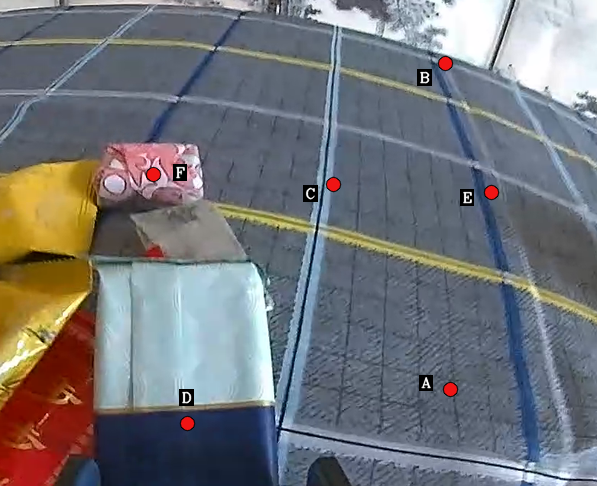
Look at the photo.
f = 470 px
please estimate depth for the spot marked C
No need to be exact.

From where the picture was taken, the spot marked C is about 27 centimetres away.

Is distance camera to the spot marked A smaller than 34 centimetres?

yes

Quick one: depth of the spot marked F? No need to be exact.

The estimated depth of the spot marked F from the camera is 21 centimetres.

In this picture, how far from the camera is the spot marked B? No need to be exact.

From the look of it, the spot marked B is 48 centimetres from the camera.

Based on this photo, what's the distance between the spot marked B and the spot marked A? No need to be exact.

distance from the spot marked B to the spot marked A is roughly 41 centimetres

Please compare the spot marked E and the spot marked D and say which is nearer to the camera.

When the spot marked E and the spot marked D are compared by distance to the camera, the closer is the spot marked D.

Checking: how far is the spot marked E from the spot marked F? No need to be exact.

Between the spot marked E and the spot marked F, the distance is 22 centimetres.

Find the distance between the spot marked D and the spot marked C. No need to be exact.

The distance from the spot marked D to the spot marked C is 18 centimetres.

